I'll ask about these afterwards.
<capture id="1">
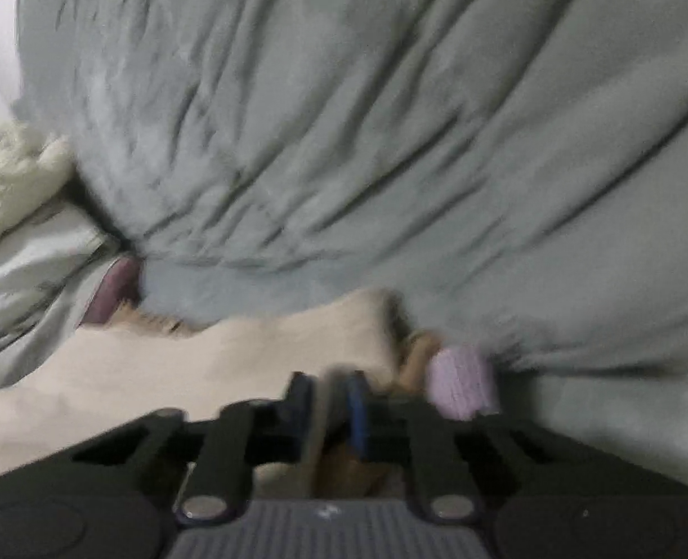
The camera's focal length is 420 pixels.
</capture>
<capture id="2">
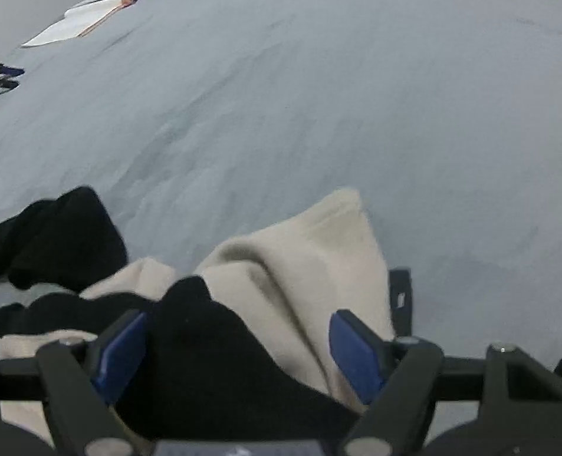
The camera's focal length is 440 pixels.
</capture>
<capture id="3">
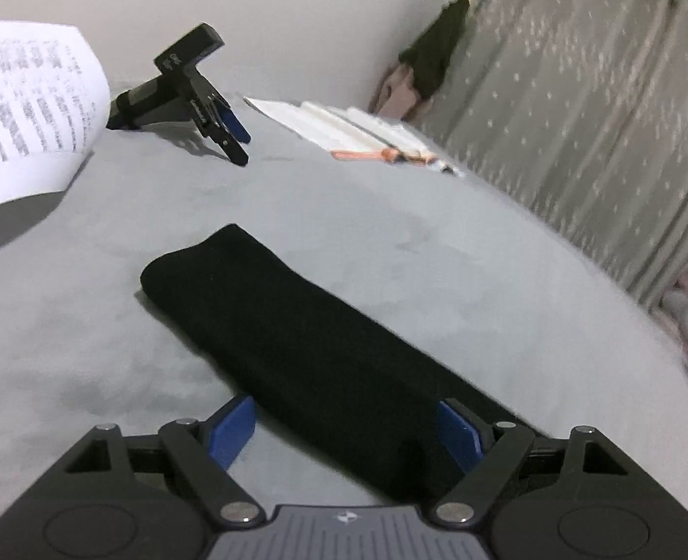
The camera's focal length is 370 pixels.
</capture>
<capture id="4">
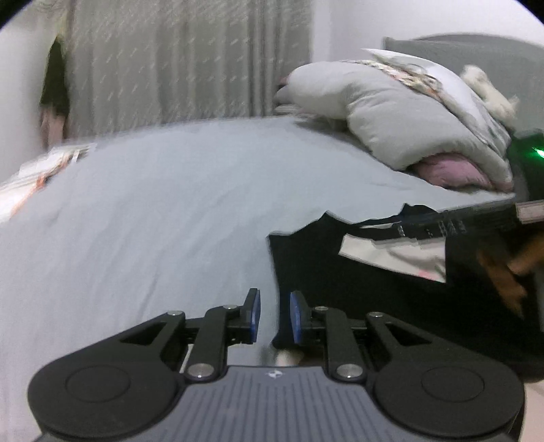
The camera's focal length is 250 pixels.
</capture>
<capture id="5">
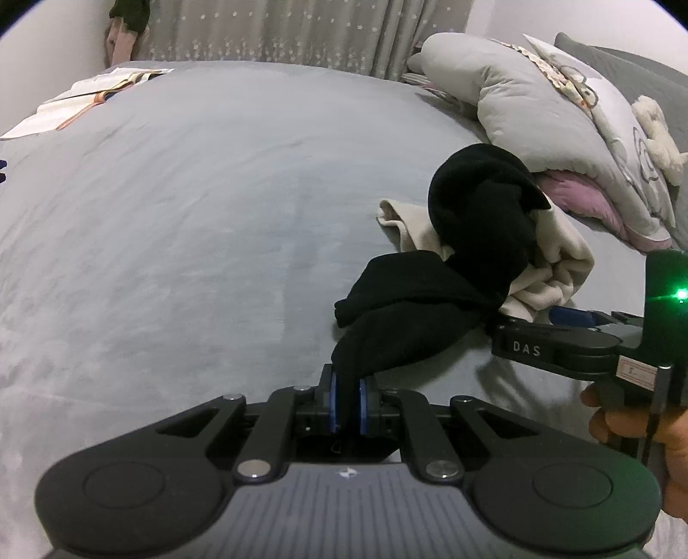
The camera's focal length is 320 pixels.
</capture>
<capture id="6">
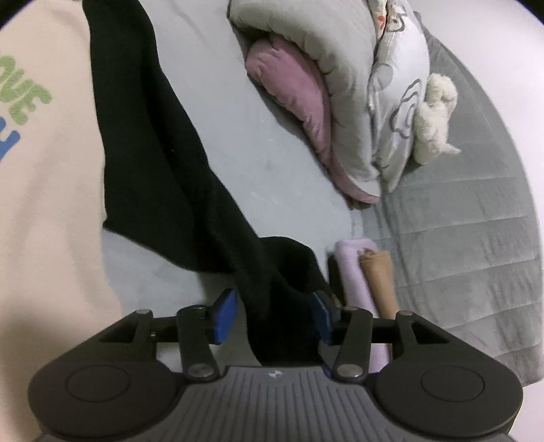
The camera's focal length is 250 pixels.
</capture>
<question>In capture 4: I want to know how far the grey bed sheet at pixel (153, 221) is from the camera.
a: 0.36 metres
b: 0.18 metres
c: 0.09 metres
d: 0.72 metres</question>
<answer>a</answer>
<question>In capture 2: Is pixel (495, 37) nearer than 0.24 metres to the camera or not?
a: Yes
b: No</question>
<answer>b</answer>
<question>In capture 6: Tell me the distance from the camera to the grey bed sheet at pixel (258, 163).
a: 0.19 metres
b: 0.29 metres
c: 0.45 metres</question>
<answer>b</answer>
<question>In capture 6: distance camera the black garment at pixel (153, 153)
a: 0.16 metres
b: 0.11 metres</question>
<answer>a</answer>
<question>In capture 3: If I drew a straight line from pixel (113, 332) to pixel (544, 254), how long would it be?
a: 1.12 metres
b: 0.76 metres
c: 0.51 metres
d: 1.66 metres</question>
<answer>b</answer>
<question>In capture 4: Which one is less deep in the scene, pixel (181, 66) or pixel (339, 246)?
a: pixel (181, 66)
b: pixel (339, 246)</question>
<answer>b</answer>
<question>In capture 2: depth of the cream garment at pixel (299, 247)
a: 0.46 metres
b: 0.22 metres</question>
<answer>b</answer>
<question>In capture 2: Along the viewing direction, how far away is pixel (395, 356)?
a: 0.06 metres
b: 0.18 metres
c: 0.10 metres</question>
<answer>c</answer>
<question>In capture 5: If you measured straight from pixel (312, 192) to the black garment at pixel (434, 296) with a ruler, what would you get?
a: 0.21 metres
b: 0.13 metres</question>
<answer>a</answer>
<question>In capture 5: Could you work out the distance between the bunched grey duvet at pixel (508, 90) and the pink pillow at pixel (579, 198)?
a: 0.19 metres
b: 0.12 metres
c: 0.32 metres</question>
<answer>c</answer>
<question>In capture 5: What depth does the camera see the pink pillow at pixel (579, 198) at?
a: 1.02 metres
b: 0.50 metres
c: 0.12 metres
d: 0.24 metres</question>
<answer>b</answer>
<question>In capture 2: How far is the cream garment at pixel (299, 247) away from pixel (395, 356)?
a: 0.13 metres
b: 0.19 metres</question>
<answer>a</answer>
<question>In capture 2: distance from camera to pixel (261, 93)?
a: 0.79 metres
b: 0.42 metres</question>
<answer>b</answer>
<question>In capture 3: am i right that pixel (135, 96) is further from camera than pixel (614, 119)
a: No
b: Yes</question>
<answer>a</answer>
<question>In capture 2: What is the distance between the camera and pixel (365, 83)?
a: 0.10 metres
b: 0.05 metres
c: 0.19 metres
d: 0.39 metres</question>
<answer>d</answer>
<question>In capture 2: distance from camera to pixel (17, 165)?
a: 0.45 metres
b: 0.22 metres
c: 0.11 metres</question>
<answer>a</answer>
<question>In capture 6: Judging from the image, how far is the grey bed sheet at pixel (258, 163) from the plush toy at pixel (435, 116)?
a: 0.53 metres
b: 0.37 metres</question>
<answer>a</answer>
